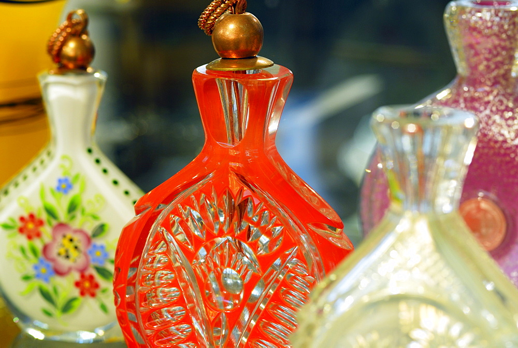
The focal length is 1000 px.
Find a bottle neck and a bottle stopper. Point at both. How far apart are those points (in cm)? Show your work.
Bottle neck: pixel (425, 156), depth ≈ 24.1 cm
Bottle stopper: pixel (72, 43), depth ≈ 35.7 cm
Offset in the image plane ≈ 11.4 cm
Depth offset = 35.7 - 24.1 = 11.6 cm
Distance = sqrt(offset in the image plane^2 + depth offset^2) = sqrt(11.4^2 + 11.6^2) = 16.3 cm
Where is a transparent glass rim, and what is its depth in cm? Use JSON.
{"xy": [422, 116], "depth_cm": 24.3}
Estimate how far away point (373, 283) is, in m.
0.24
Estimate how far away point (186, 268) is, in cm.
30.9
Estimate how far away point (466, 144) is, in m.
0.24
